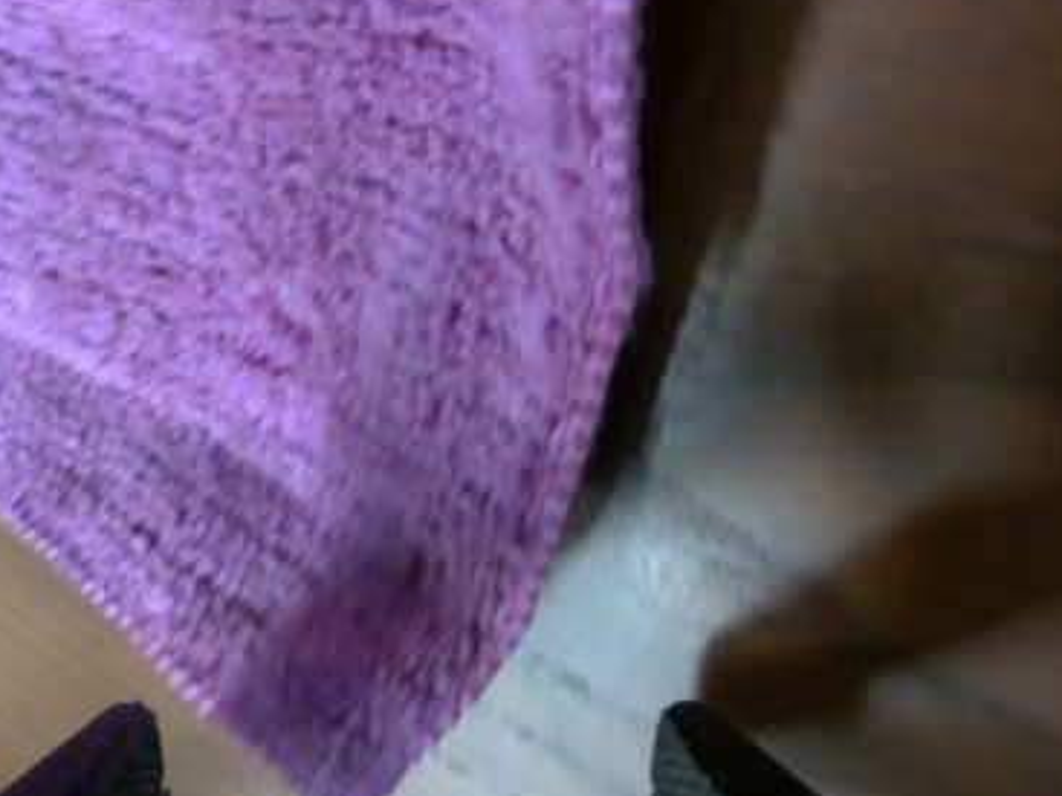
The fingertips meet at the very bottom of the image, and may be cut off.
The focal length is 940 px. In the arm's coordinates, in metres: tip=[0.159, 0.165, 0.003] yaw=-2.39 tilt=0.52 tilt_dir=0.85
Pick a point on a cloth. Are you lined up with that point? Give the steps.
Cloth: at (146, 189)
Where the gripper would land: (394, 774)
Error right in the image ≈ -0.040 m
Error up in the image ≈ 0.051 m
Image right, in the arm's axes = (cos(yaw), sin(yaw)) = (cos(-2.39), sin(-2.39)) = (-0.731, -0.683)
Image up, in the arm's axes = (-sin(yaw), cos(yaw)) = (0.683, -0.731)
Move = error right × image right + error up × image up = -0.040 × (-0.731, -0.683) + 0.051 × (0.683, -0.731) = (0.064, -0.010) m
New position = tip + move = (0.159, 0.165) + (0.064, -0.010) = (0.223, 0.155) m
Length of the move = √(0.064² + (-0.010)²) = 0.065 m
Lined up (within 0.02 m)? 0.065 ≥ 0.02, so no
